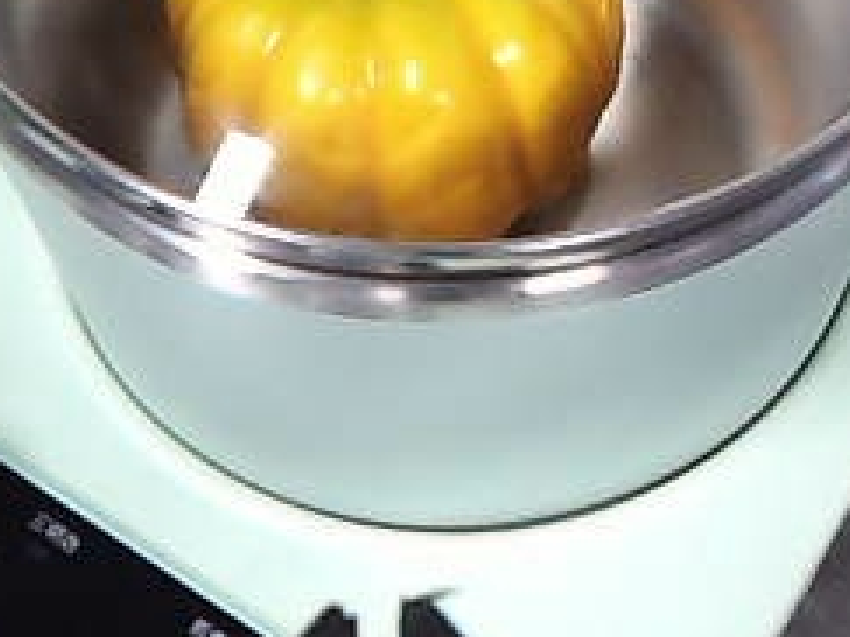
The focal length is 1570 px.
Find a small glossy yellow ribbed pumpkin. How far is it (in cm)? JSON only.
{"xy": [400, 12], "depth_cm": 25.8}
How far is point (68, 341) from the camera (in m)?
0.288
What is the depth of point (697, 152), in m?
0.293
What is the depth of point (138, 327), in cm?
23.9
